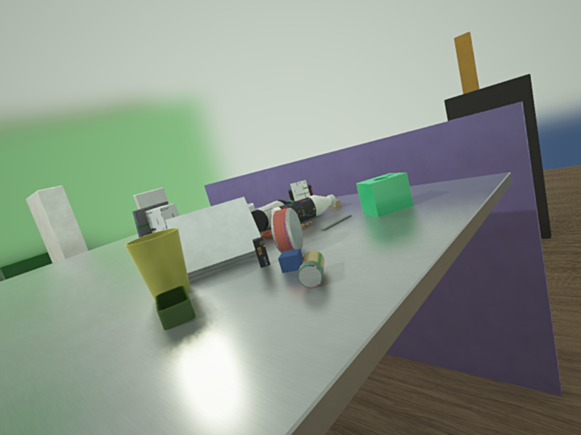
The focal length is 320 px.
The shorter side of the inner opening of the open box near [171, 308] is 4.0 cm.
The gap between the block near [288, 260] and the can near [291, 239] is 3.2 cm.
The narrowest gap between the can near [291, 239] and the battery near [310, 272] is 8.5 cm.
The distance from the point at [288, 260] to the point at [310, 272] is 9.1 cm.
